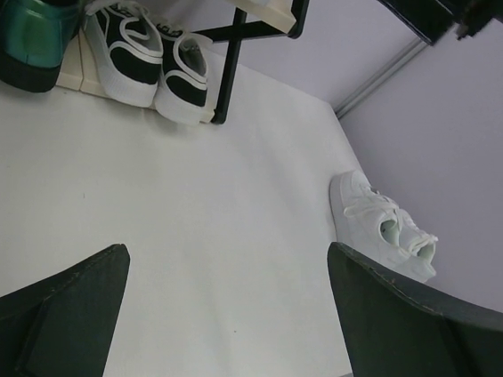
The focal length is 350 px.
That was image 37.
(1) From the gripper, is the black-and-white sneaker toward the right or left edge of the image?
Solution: left
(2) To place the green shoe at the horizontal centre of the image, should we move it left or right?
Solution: right
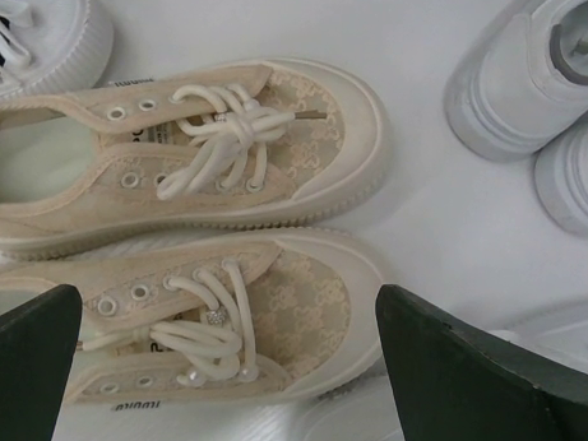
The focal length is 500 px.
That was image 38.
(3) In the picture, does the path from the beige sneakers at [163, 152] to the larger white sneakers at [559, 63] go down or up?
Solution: up
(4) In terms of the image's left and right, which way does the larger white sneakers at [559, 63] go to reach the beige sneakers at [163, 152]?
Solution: left
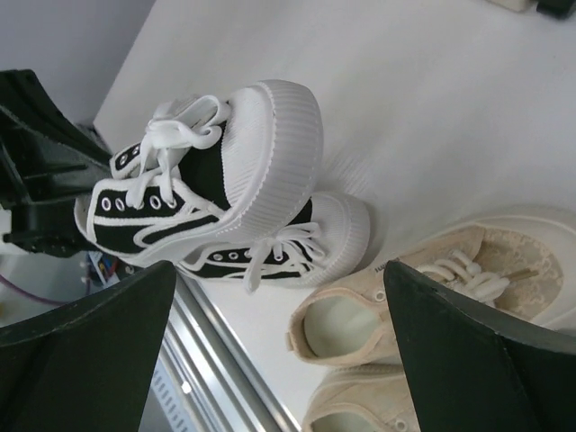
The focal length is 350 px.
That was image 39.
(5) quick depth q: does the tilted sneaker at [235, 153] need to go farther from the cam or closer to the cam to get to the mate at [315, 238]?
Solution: farther
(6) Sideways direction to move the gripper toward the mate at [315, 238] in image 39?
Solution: right
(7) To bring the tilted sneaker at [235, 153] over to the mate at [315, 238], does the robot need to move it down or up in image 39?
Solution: down
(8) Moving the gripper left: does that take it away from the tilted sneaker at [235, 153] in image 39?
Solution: no
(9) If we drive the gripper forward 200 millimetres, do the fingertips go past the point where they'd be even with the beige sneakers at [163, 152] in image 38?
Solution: yes
